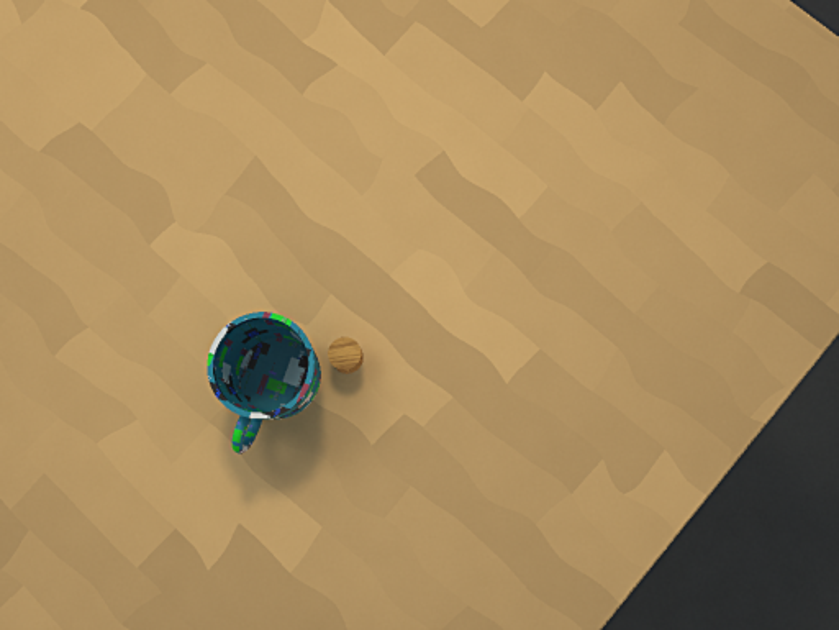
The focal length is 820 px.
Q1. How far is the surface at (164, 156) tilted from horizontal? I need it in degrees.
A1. 0 degrees

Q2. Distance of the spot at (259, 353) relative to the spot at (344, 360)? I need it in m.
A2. 0.09 meters

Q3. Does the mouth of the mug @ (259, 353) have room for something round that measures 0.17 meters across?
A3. No

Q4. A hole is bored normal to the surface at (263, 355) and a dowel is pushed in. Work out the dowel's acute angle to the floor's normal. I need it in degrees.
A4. 1 degree

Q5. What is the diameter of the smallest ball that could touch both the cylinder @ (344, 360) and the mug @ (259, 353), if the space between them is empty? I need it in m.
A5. 0.01 meters

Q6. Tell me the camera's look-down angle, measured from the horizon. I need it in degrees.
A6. 80 degrees

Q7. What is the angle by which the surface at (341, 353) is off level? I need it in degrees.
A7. 0 degrees

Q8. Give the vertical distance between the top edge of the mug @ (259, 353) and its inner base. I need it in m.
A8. 0.08 meters

